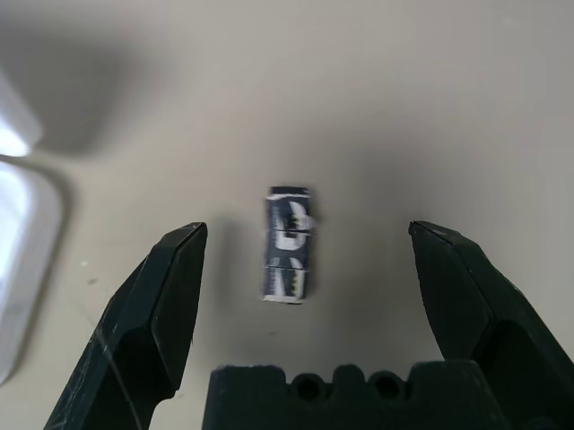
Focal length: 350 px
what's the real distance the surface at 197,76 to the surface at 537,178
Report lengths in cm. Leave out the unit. 14.9
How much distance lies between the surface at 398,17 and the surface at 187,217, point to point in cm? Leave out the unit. 12.4
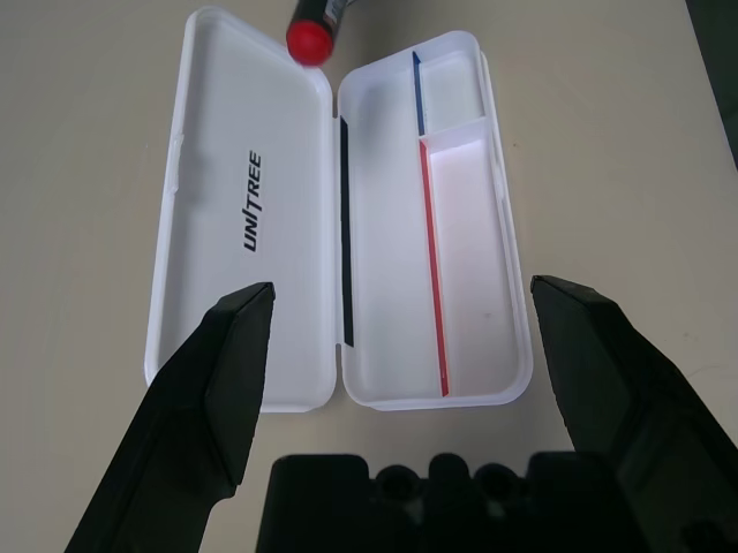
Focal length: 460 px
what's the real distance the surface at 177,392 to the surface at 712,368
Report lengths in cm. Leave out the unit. 18.1
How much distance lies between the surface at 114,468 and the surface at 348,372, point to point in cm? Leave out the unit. 14.9
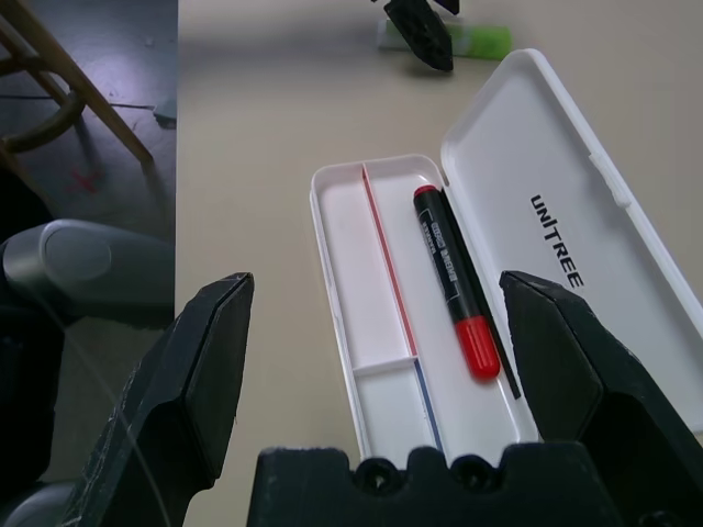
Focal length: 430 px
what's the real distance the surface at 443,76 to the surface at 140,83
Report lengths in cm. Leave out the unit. 140.6
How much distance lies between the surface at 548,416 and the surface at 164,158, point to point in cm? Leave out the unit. 140.5
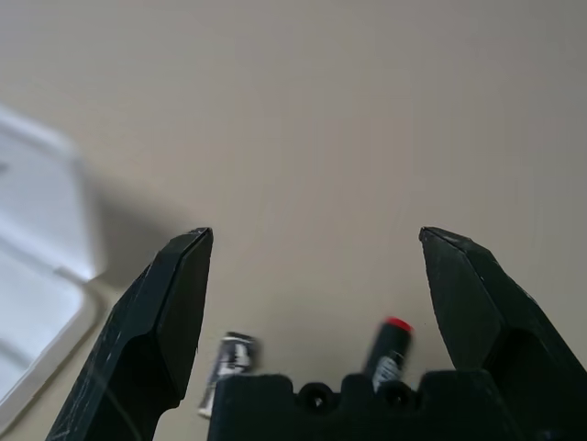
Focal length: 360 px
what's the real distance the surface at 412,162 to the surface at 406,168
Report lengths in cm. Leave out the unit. 0.9
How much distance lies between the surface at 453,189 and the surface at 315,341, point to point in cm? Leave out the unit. 15.2
